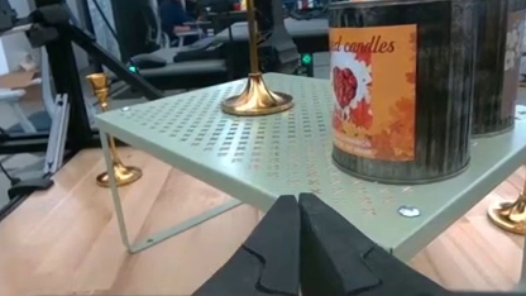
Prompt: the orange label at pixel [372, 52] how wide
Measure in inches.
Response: about 1.7 inches

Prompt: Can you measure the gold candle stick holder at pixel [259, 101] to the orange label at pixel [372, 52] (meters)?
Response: about 0.172 meters

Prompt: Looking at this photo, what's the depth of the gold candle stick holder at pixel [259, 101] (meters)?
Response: about 0.355 meters

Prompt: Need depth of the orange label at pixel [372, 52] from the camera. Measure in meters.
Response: about 0.192 meters

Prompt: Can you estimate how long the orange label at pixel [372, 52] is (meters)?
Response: about 0.063 meters

